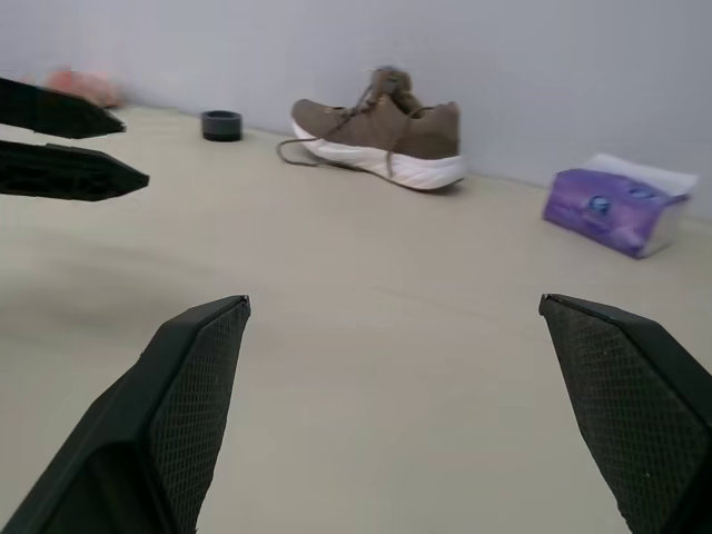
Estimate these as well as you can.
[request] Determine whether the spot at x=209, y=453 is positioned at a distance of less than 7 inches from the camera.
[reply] Yes
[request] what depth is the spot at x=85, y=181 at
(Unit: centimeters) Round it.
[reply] 23
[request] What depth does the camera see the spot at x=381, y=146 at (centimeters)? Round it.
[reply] 58
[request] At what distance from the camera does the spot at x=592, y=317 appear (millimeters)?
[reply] 83
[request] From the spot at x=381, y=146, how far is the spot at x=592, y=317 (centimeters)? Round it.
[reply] 52
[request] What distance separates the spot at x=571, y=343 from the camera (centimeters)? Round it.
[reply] 9
